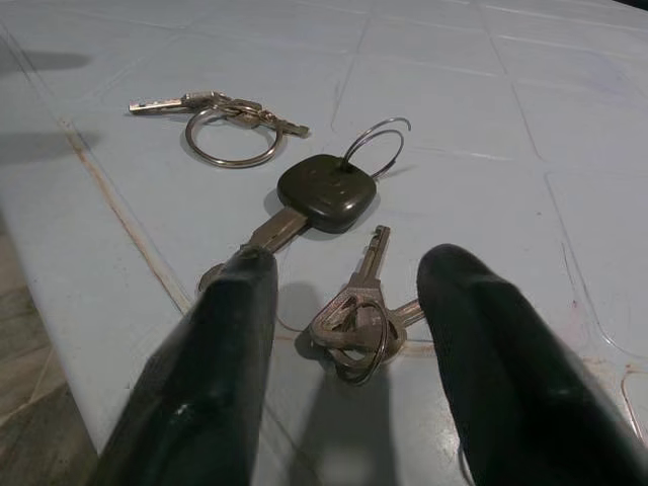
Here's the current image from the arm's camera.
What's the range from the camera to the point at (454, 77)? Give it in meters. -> That's 0.247 m.
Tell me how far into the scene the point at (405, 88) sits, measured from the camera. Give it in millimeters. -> Roughly 225 mm.
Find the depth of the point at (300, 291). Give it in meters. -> About 0.129 m.
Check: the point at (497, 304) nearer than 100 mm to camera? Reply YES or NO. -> YES
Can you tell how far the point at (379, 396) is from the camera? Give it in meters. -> The depth is 0.108 m.
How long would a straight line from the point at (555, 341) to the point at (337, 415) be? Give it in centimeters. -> approx 5.8 cm
